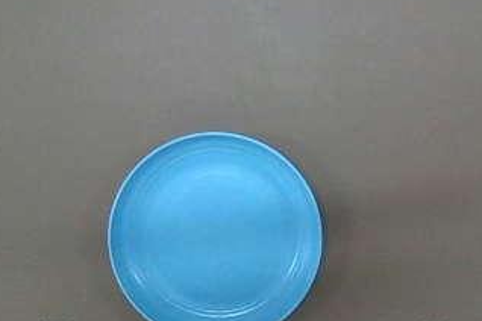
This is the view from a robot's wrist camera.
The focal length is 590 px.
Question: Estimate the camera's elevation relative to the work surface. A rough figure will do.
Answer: 564mm

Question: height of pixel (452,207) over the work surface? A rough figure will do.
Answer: 0mm

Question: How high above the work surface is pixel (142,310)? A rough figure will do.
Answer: 23mm

